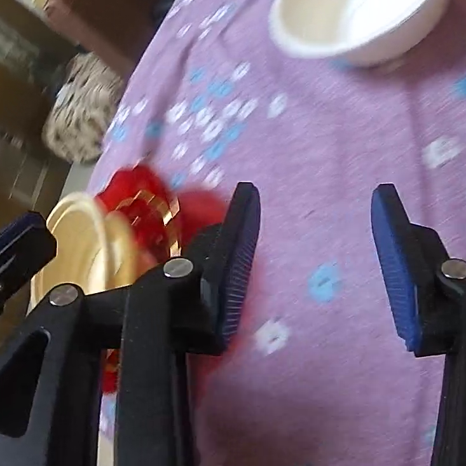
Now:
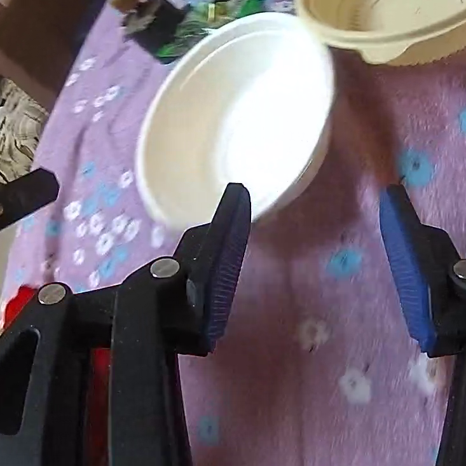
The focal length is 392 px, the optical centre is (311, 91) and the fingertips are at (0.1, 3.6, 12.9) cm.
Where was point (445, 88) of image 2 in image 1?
out of view
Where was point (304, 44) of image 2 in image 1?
out of view
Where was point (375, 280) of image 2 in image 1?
out of view
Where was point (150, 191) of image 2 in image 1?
[289, 36]
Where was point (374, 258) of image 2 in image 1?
out of view
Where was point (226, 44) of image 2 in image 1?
out of view
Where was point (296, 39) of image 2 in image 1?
out of view
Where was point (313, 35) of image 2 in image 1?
out of view
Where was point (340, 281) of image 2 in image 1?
out of view
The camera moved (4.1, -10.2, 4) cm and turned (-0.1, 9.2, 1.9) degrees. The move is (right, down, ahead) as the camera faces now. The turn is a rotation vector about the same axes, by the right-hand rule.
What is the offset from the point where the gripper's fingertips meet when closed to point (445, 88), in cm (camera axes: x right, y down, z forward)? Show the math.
In image 1: out of view, so can't triangulate
Depth by eye ≈ 22.6 cm
Right of the camera ≈ 8.1 cm
Down from the camera ≈ -0.2 cm
Offset = (right, down, depth) - fingertips = (8.1, -0.2, 22.6) - (0.1, 3.6, 12.9) = (8.0, -3.8, 9.7) cm
Would closing now pinch that exact spot? no
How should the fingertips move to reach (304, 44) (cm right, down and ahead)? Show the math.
In image 1: out of view, so can't triangulate
Depth by eye ≈ 23.1 cm
Right of the camera = (x - centre x) * depth / focal length = (304 - 311) * 23.1 / 392 = -0.4 cm
Down from the camera = (y - centre y) * depth / focal length = (44 - 91) * 23.1 / 392 = -2.8 cm
Offset = (right, down, depth) - fingertips = (-0.4, -2.8, 23.1) - (0.1, 3.6, 12.9) = (-0.5, -6.4, 10.2) cm
Would closing now pinch that exact spot? no
